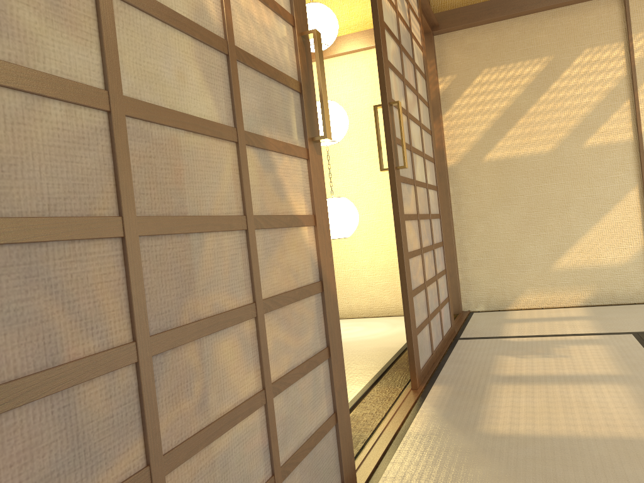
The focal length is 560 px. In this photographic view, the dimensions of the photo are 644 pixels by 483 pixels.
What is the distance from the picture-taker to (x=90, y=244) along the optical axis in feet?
2.44

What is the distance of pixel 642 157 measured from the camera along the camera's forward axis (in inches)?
157

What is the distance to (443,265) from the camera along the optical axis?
3.59 m

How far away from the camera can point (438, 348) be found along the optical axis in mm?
3052

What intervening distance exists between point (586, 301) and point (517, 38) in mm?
2065

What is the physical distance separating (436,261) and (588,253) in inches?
60.0

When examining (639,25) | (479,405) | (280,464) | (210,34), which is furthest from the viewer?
(639,25)

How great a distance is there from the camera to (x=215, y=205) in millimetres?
1048

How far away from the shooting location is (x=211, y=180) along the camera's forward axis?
1.04m

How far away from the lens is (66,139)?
2.37 feet

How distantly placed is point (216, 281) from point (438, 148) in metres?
3.65

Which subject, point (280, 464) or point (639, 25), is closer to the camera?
point (280, 464)

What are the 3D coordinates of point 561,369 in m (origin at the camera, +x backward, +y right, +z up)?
(-2.54, 1.09, -0.58)

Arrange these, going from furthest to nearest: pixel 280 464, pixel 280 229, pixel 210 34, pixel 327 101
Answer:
pixel 327 101, pixel 280 229, pixel 280 464, pixel 210 34

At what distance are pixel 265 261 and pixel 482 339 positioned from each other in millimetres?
2455

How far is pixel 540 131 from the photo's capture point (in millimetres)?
4236

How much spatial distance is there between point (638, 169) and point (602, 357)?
196cm

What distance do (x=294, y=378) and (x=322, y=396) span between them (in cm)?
19

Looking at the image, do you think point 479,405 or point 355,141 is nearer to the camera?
point 479,405

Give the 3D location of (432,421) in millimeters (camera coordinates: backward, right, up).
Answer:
(-2049, 405, -662)

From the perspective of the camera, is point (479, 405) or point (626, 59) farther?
point (626, 59)

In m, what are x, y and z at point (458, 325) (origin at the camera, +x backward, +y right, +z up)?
(-3.91, 0.95, -0.59)

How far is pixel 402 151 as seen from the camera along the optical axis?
2.71 metres
